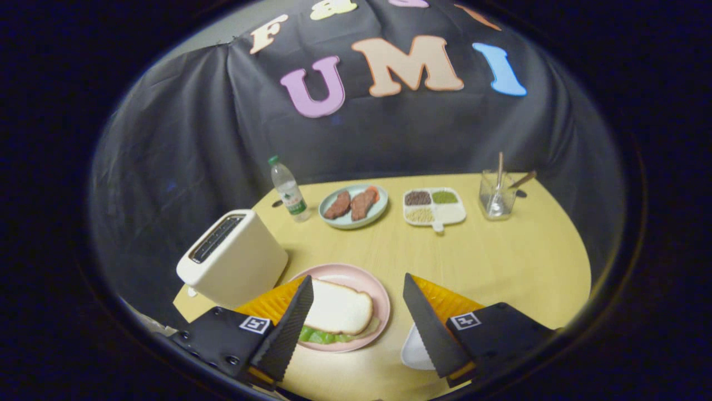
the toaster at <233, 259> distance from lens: 252 millimetres
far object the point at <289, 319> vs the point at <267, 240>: the point at <267, 240>
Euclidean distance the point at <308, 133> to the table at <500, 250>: 801 millimetres
